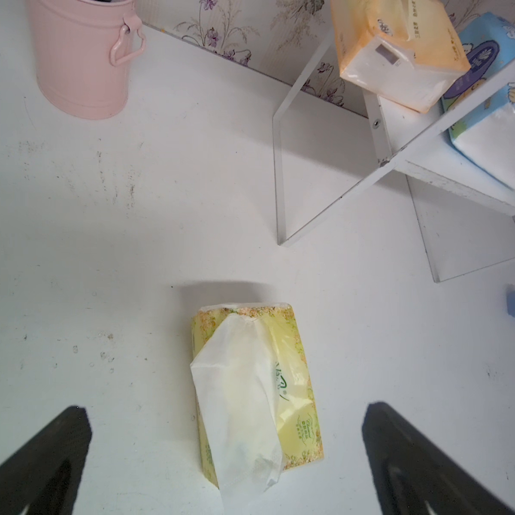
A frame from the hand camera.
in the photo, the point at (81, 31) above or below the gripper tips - above
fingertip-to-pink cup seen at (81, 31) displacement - 122 millimetres to the left, 134 millimetres up and 229 millimetres forward
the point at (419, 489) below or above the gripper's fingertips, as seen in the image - below
